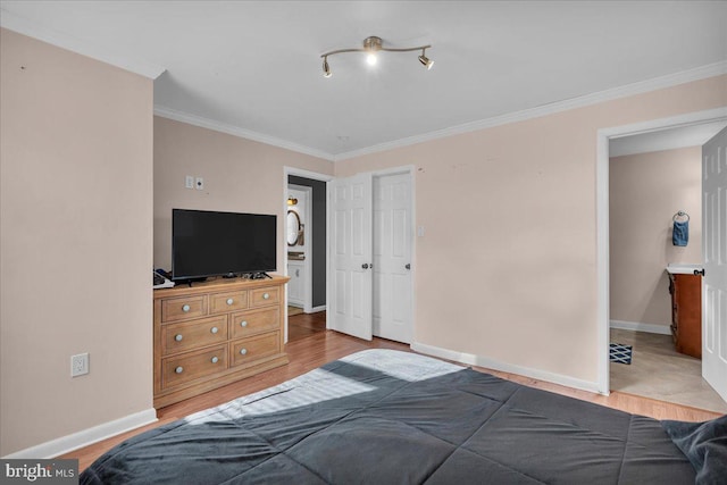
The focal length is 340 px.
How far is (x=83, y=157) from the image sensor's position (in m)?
2.12

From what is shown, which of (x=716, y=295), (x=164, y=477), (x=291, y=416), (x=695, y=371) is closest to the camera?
(x=164, y=477)

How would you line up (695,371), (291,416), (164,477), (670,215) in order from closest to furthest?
1. (164,477)
2. (291,416)
3. (695,371)
4. (670,215)

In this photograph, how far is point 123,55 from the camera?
87.4 inches

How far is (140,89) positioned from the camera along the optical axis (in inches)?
93.0

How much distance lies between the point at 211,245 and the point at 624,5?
3209mm

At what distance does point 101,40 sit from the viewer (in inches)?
81.9

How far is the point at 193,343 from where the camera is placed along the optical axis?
110 inches

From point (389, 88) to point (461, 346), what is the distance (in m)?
2.62

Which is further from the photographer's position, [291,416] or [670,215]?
[670,215]

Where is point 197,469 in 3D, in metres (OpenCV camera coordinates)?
(-0.45, 0.61, 0.92)

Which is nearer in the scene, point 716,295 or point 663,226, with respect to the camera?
point 716,295

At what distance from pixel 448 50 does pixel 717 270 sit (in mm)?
2733

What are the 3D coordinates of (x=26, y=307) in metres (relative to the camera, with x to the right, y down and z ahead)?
(-1.89, 0.36, 1.92)

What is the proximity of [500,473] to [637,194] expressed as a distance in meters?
5.37

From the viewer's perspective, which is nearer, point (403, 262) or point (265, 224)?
point (265, 224)

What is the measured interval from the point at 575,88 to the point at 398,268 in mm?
2560

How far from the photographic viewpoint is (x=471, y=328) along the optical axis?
11.5 ft

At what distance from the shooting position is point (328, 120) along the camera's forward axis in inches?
135

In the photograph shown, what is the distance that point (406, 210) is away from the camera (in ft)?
13.8

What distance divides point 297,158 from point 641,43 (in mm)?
3356

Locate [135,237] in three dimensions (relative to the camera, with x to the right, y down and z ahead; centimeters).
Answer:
(-156, -3, 233)

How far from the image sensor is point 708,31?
197 centimetres
